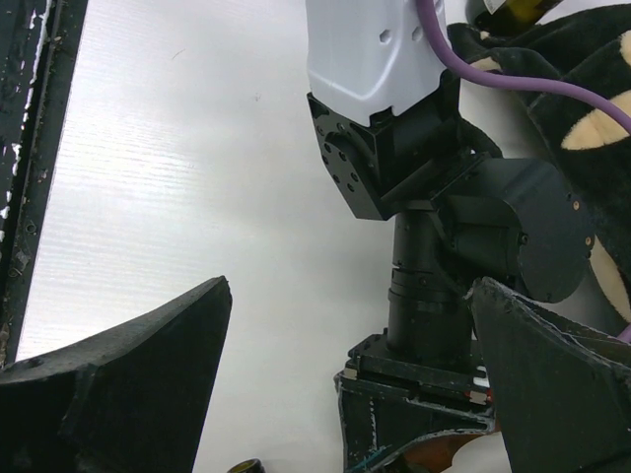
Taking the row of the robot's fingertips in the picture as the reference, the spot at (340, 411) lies below it.
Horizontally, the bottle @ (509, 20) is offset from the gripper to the right.
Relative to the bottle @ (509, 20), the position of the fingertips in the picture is lower.
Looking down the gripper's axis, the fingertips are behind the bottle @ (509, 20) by 369 millimetres.
